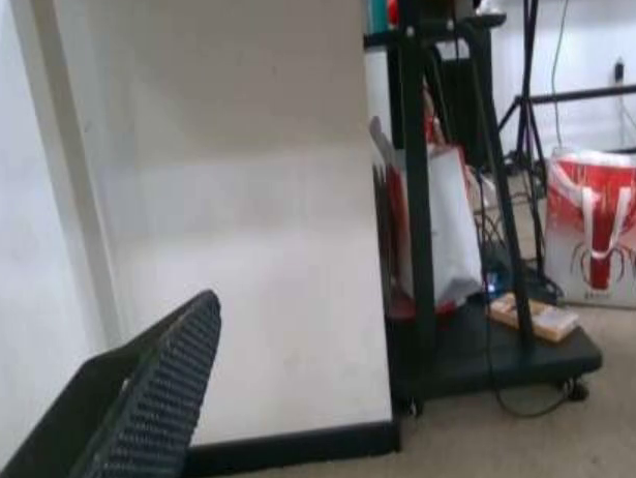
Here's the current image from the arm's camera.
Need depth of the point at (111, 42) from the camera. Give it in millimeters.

Approx. 812 mm

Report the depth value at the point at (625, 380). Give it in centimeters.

Approx. 96.2 cm

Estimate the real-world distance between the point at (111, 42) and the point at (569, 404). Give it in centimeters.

Approx. 93.8 cm

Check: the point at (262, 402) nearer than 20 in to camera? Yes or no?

No

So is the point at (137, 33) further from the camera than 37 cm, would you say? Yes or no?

Yes

